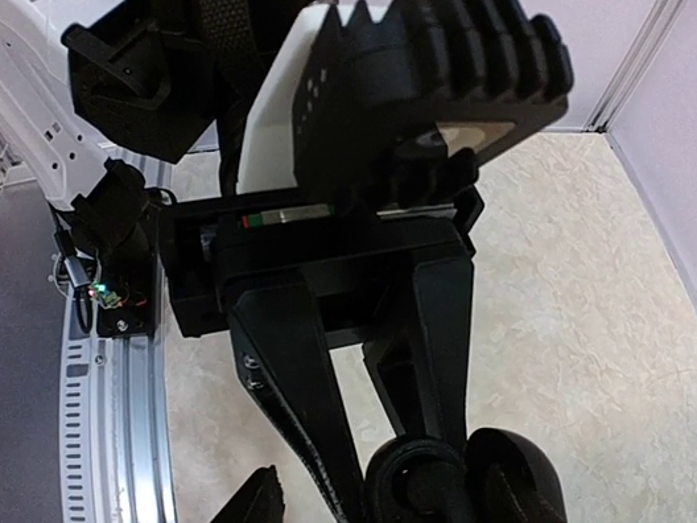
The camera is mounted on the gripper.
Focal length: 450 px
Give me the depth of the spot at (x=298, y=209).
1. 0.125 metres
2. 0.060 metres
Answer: 1. 0.125 metres
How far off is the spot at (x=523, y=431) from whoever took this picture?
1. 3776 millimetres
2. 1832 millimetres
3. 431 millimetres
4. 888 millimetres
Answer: 3. 431 millimetres
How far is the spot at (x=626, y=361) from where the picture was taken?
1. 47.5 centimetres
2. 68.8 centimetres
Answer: 1. 47.5 centimetres
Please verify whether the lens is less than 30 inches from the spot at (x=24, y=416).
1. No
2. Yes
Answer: 2. Yes
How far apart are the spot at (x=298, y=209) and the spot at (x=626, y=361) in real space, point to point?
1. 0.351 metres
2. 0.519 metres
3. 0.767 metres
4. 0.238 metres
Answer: 2. 0.519 metres
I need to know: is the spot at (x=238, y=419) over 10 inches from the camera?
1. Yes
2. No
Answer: 1. Yes
